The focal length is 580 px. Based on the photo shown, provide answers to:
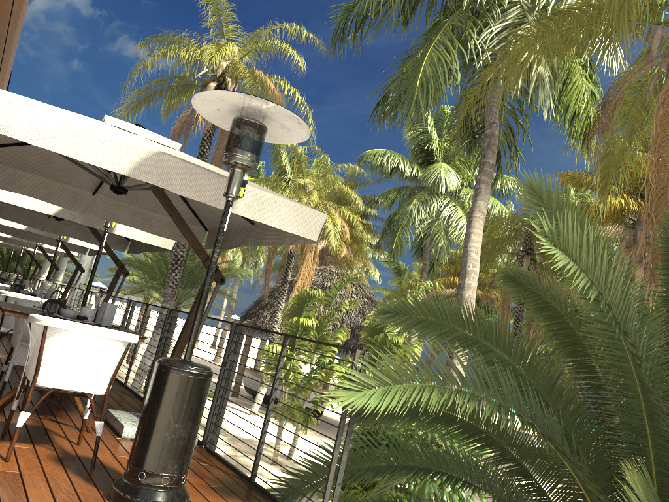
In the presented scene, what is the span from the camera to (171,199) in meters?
5.56

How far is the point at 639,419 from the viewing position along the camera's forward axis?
3.96m

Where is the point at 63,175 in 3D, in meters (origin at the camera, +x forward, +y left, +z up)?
(5.25, 2.46, 0.58)

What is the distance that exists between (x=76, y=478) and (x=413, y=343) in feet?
35.0

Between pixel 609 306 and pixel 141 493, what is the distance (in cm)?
263

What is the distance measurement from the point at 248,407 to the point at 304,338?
19.5 metres

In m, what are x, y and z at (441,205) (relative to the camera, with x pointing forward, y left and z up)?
(29.84, -5.50, 1.77)

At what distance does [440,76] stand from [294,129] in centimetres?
859

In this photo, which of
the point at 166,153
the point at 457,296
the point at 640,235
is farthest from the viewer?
the point at 640,235

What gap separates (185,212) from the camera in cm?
580

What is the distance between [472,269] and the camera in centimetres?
1120

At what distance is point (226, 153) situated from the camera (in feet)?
10.6

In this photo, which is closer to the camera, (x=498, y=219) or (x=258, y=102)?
(x=258, y=102)

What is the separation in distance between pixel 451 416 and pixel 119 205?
144 inches

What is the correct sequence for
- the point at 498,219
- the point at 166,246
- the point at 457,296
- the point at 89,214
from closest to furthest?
the point at 89,214 < the point at 166,246 < the point at 457,296 < the point at 498,219

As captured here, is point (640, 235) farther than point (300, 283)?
No

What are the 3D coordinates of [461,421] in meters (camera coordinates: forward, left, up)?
(4.73, -1.04, -1.49)

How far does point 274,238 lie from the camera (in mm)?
4756

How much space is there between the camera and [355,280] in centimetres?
1487

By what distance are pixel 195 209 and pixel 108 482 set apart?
3.02 m

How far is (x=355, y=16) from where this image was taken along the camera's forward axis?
12.3 m

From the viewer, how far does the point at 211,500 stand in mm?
3242

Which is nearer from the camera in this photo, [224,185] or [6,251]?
[224,185]
